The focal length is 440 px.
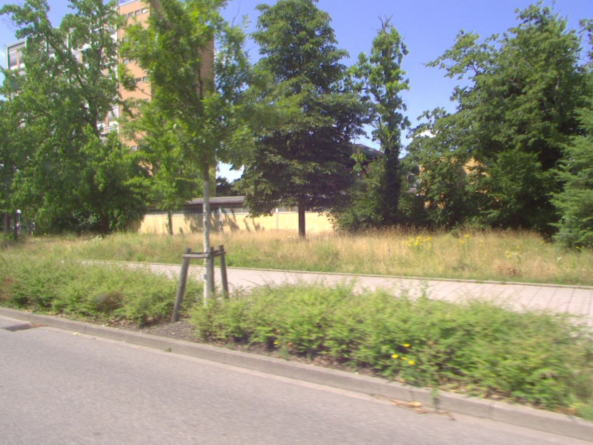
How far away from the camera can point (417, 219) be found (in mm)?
24025

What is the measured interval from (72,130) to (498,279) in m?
27.1

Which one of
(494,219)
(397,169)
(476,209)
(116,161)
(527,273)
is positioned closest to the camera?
(527,273)

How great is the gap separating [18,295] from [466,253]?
10938 millimetres

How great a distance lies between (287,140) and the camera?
21.6 meters

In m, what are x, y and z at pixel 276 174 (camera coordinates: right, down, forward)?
(-0.83, -1.95, 18.88)

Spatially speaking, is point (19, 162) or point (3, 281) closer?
point (3, 281)

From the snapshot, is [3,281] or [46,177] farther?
[46,177]

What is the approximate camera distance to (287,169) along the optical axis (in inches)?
726

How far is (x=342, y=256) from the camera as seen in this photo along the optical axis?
47.7 ft

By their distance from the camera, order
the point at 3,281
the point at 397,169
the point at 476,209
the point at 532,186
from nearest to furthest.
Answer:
the point at 3,281 < the point at 532,186 < the point at 476,209 < the point at 397,169

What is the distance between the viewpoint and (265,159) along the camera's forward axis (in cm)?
1867

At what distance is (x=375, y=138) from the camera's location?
23325 millimetres

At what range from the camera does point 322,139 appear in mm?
18597

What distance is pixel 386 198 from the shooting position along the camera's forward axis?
23.2 m

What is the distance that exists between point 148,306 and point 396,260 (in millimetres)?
7325

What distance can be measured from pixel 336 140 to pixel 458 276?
1096 cm

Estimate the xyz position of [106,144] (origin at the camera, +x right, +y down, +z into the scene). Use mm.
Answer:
(-10746, -4250, 25862)

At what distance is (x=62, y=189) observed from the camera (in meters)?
26.4

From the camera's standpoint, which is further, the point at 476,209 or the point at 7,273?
the point at 476,209

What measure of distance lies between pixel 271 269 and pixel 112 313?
6.07m

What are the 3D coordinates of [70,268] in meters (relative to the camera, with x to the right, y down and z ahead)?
(-4.37, 0.85, 8.81)

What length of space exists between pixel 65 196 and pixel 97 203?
6.05 feet
